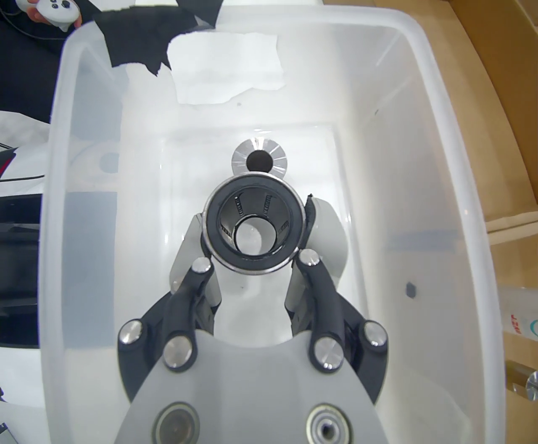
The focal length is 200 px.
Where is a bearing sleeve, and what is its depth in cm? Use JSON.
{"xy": [294, 218], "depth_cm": 10.4}
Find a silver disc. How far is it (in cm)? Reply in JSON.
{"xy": [259, 160], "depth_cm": 13.6}
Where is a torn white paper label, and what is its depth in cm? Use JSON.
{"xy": [227, 67], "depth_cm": 12.8}
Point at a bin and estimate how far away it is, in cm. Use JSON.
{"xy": [442, 168], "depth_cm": 9.4}
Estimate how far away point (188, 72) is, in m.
0.128
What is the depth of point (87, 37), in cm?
9.7
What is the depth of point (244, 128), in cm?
19.3
